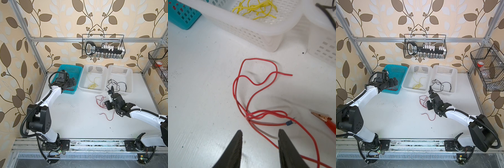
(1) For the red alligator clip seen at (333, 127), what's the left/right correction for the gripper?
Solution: right by 4.8 in
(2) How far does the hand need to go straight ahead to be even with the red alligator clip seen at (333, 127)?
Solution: 1.7 in
